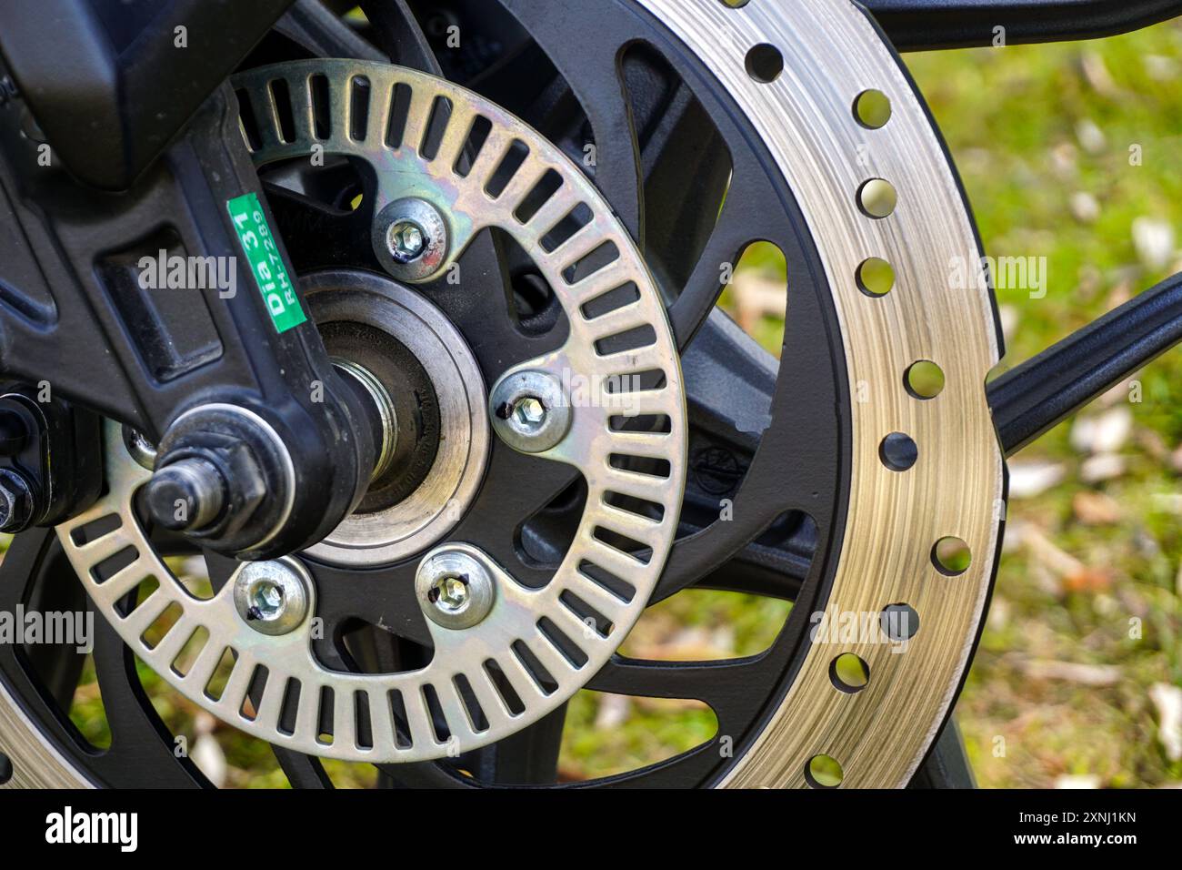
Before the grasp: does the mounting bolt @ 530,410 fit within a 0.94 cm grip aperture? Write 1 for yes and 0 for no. 0
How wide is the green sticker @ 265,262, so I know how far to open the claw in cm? 0.7 cm
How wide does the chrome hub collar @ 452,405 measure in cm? 6.4 cm
